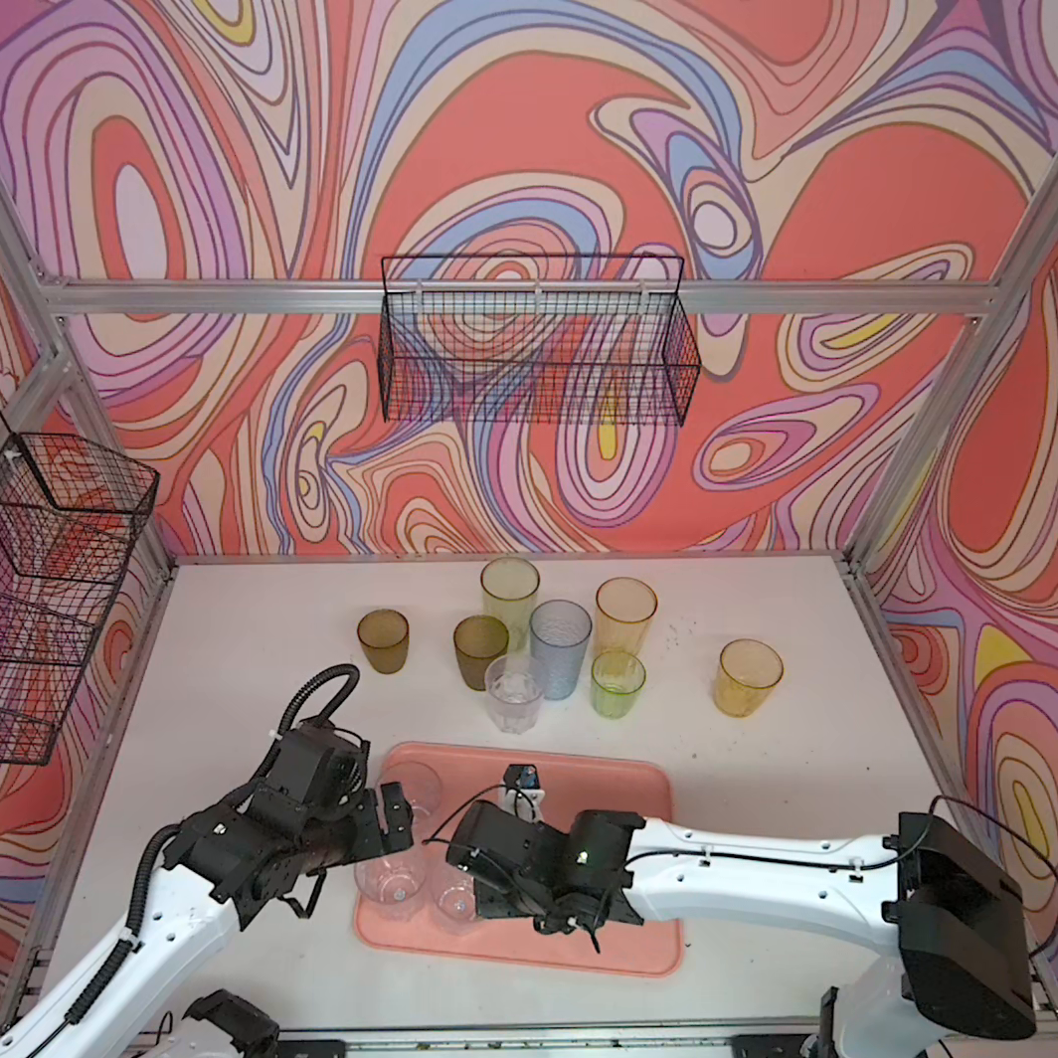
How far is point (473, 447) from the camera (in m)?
1.117
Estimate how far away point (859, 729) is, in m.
1.035
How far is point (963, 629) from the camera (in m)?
1.010
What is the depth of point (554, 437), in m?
1.103
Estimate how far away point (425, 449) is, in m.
1.111
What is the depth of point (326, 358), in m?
0.998
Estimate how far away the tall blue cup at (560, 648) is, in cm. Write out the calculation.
Opposite edges: (560, 597), (560, 700)
Real size: about 15.0 cm
Apparent size = 700 - 597 = 103 px
Focal length: about 730 px
Distance = focal length * real size / apparent size = 730 * 15.0 / 103 = 106.3 cm
